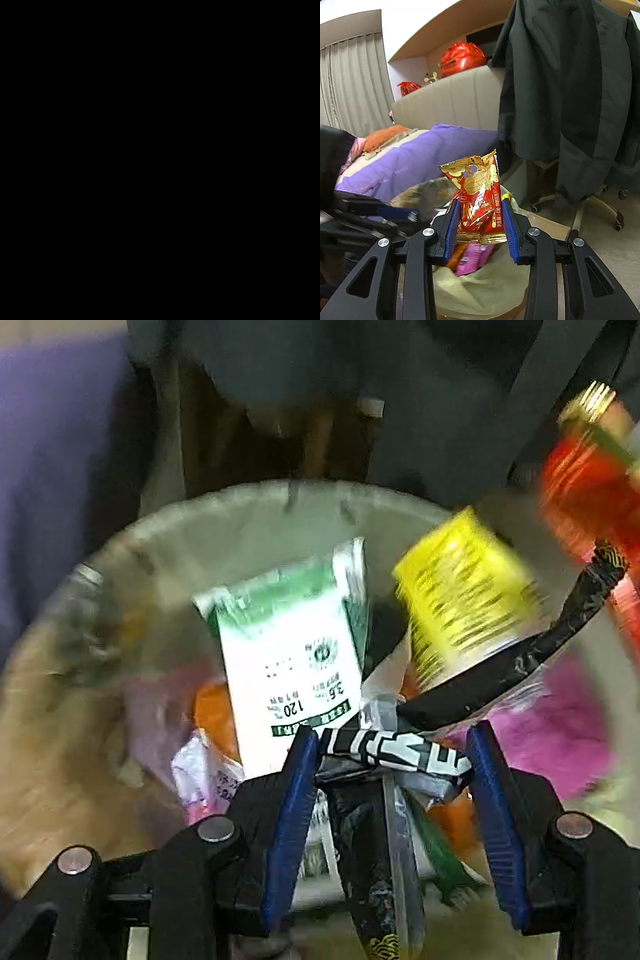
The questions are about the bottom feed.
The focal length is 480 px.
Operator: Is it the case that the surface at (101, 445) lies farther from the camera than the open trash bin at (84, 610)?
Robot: Yes.
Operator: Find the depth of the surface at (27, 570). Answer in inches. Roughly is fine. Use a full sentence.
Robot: Seen from the camera, the surface at (27, 570) lies at a depth of 10 in.
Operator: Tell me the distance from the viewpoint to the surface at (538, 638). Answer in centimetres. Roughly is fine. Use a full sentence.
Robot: From where the picture was taken, the surface at (538, 638) is about 10 cm away.
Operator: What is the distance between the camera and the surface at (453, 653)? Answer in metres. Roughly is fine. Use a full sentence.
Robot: The surface at (453, 653) appears at a camera distance of 0.18 m.
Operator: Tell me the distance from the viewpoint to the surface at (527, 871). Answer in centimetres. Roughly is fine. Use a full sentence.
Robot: The camera sees the surface at (527, 871) at a depth of 7 cm.
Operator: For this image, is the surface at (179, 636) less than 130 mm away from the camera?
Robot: No.
